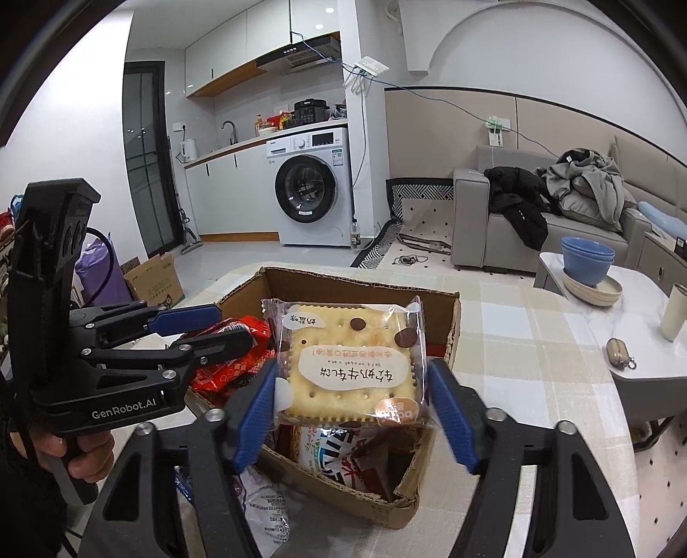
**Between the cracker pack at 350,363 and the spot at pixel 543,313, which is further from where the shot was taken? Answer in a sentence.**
It would be the spot at pixel 543,313.

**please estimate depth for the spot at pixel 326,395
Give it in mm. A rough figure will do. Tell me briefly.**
105 millimeters from the camera.

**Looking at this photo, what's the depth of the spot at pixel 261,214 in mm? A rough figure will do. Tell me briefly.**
Estimated at 2232 millimeters.

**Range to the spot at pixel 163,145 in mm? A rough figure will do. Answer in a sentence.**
That's 1841 millimeters.

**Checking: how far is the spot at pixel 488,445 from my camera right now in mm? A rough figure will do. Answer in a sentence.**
It's roughly 62 millimeters from the lens.

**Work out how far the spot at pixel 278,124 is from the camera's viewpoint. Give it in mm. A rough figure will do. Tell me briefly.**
Approximately 1961 millimeters.

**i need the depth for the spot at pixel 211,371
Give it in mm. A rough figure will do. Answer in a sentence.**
The spot at pixel 211,371 sits about 161 millimeters away.

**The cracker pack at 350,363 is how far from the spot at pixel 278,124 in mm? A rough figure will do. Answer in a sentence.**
My estimate is 2557 millimeters.

